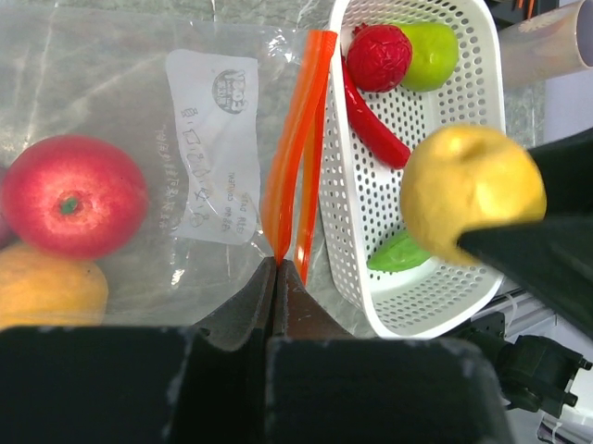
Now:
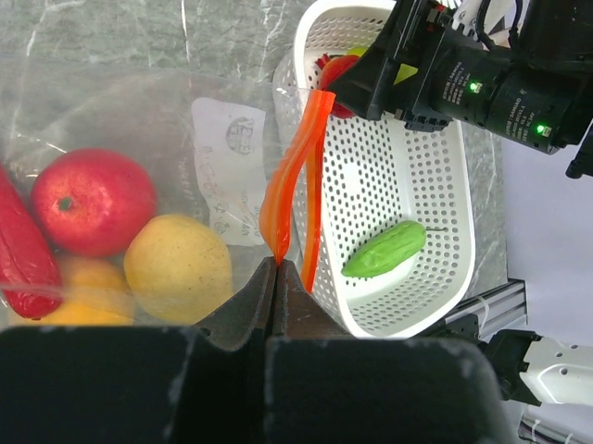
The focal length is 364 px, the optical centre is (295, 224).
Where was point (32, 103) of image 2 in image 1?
[54, 78]
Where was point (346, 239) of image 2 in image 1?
[372, 230]
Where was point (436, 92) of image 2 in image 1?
moved
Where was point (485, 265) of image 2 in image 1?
hidden
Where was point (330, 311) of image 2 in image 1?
[352, 306]
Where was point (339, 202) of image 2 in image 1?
[368, 191]
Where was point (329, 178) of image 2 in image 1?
[358, 167]
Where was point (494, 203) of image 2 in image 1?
hidden
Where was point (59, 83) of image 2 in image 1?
[82, 58]
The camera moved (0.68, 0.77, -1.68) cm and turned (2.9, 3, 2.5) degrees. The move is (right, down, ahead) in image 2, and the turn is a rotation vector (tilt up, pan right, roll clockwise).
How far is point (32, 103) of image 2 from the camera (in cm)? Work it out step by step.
Match in image 1: (54, 78)
Lens distortion: small
Corrected for the turn = (54, 78) rotated by (-2.9, -3, -2.5) degrees = (24, 105)
Shift in x = 24 - 32 = -8 px, too small to triangulate
Estimated depth ≈ 27.9 cm
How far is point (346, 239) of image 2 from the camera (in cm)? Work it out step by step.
Match in image 1: (372, 230)
Lens distortion: small
Corrected for the turn = (372, 230) rotated by (-2.9, -3, -2.5) degrees = (353, 245)
Shift in x = 353 - 346 = 7 px, too small to triangulate
Estimated depth ≈ 45.9 cm
